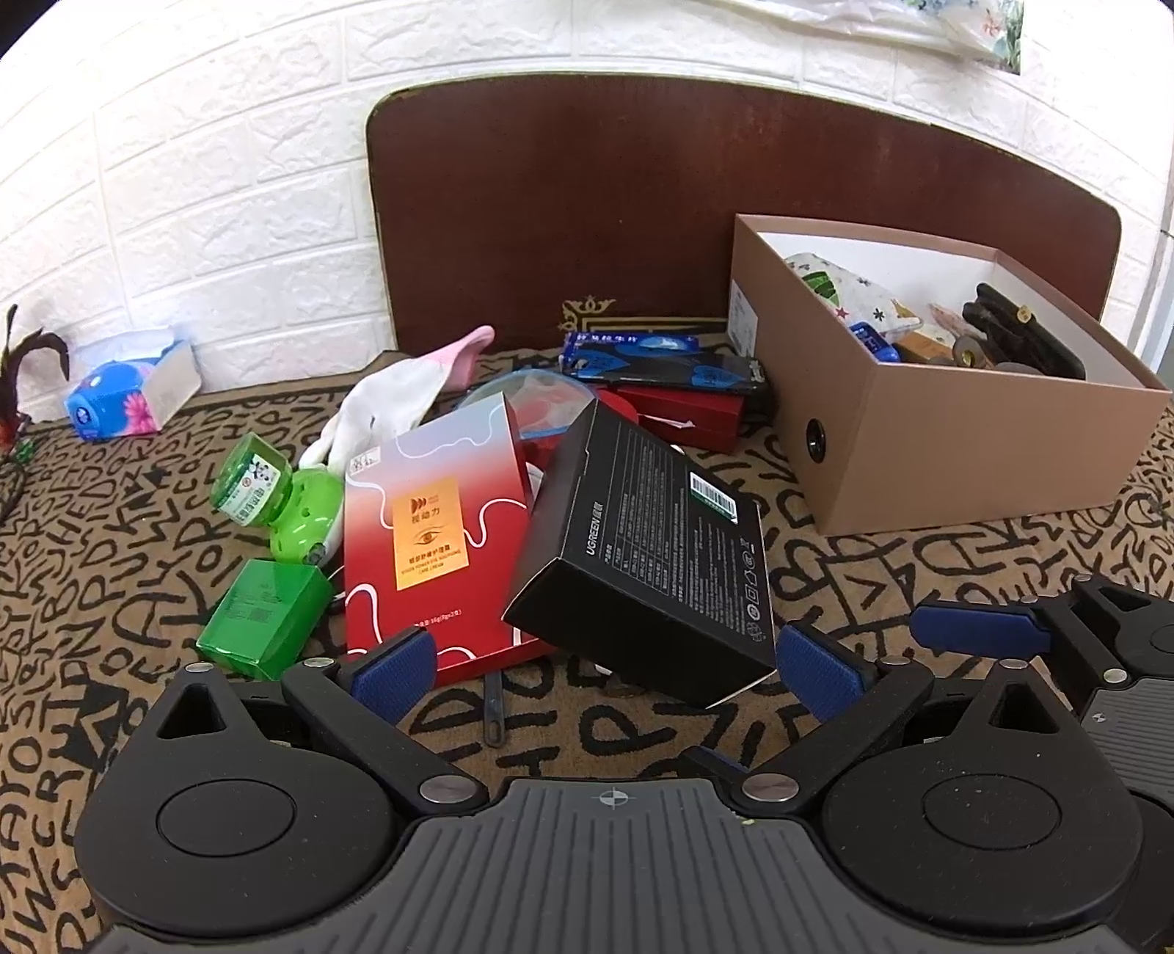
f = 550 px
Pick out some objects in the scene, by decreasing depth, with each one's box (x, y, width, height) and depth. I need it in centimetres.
- white glove: [298, 326, 196, 153], 35.3 cm
- red box: [614, 385, 130, 68], 35.2 cm
- black tool: [963, 283, 124, 97], 34.3 cm
- clear plastic lid: [461, 368, 134, 72], 33.6 cm
- brown cardboard box: [729, 216, 441, 319], 26.2 cm
- red box: [344, 394, 206, 291], 25.1 cm
- green toy: [211, 432, 132, 134], 23.8 cm
- green plastic jar: [211, 432, 82, 94], 23.7 cm
- green box: [197, 559, 136, 121], 22.2 cm
- black tool: [483, 670, 23, 78], 21.7 cm
- black box: [503, 401, 272, 306], 19.3 cm
- black tool: [76, 578, 1098, 376], 4.4 cm

